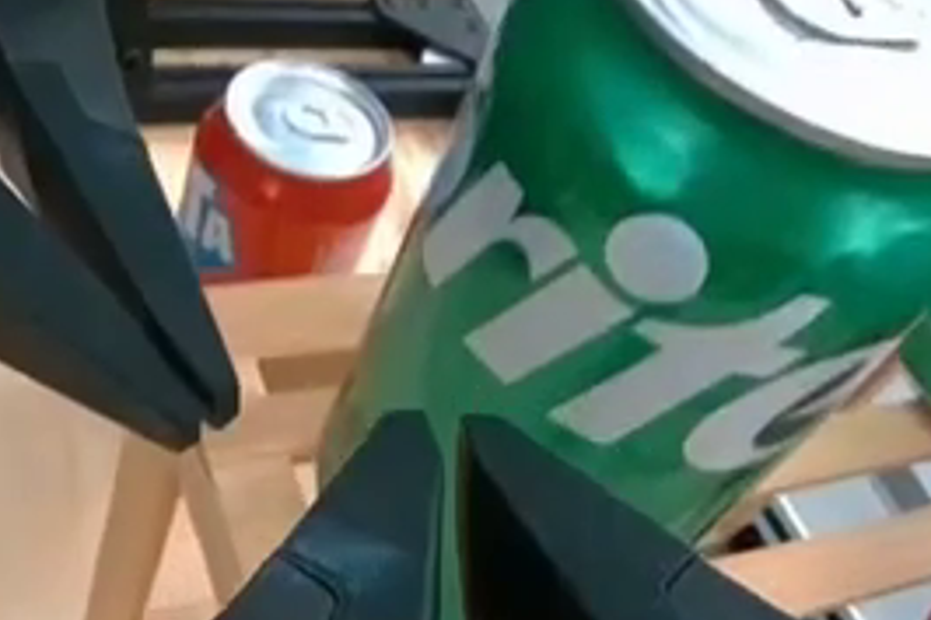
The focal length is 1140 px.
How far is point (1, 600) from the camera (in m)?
0.355
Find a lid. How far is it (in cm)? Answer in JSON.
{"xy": [806, 8], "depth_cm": 12.9}
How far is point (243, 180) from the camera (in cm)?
35.0
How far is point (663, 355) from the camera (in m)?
0.134
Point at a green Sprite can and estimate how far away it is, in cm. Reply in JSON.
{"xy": [705, 215], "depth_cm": 12.3}
